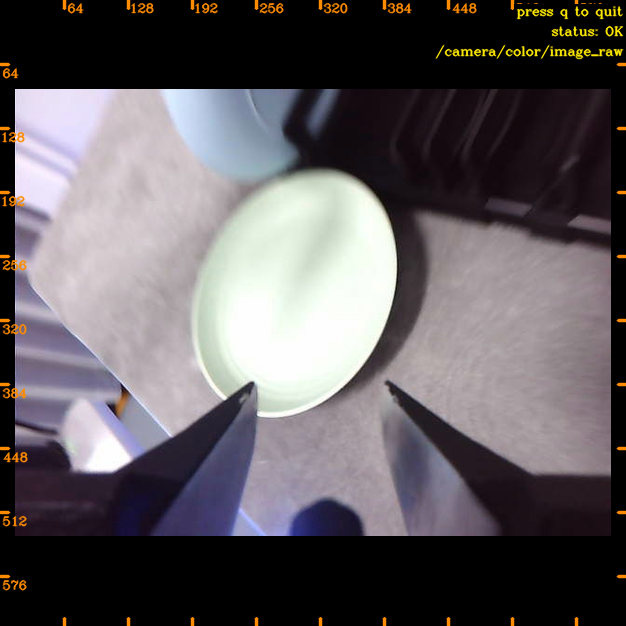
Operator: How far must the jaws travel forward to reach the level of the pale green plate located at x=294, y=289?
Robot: 0.222 m.
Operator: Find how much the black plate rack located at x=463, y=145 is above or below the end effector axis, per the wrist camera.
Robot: 0.074 m up relative to the gripper axis.
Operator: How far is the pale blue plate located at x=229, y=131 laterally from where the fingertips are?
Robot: Roughly 0.061 m left.
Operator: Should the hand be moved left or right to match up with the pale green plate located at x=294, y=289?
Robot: The pale green plate located at x=294, y=289? left.
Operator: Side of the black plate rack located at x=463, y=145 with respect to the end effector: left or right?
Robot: Confirmed: right.
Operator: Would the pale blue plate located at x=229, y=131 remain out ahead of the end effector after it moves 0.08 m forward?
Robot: Yes
